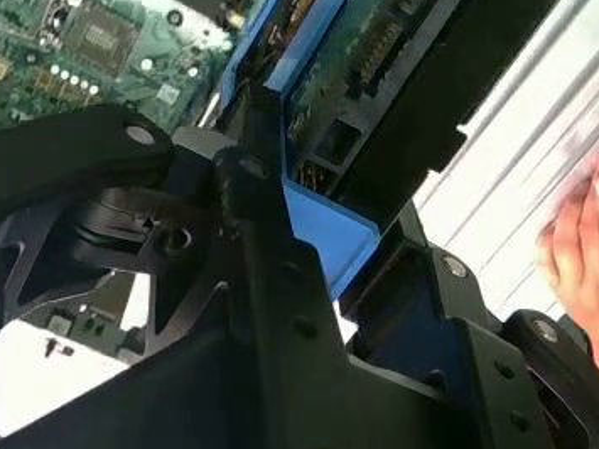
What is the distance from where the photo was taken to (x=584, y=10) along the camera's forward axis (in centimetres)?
46.3

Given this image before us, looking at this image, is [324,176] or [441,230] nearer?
[324,176]

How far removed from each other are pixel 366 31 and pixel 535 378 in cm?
7.0

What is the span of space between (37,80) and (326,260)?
39.7cm

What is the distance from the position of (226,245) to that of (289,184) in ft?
0.09

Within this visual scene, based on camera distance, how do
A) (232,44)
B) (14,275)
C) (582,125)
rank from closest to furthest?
(14,275) < (232,44) < (582,125)

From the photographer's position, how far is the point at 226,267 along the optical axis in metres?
0.10

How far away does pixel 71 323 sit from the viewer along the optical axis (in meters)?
0.40

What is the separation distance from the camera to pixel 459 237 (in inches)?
22.14

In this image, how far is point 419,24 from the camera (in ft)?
0.39

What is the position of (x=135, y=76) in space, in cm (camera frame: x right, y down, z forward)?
(-11.5, -10.4, 46.3)

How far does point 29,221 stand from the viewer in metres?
0.09

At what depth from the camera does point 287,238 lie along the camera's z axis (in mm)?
100

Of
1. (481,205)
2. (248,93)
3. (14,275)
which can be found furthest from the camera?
(481,205)

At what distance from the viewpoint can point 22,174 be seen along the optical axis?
0.09 meters

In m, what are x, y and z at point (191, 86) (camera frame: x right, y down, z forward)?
(-0.077, -0.097, 0.467)

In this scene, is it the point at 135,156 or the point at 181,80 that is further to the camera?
the point at 181,80

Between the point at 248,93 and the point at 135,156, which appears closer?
the point at 135,156

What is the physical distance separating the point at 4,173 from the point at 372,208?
72 millimetres

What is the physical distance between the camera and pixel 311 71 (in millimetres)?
151

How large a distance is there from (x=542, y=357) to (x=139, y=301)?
0.38 meters

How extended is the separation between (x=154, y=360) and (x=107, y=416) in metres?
0.01

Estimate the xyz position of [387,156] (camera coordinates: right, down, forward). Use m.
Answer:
(0.017, -0.013, 0.130)
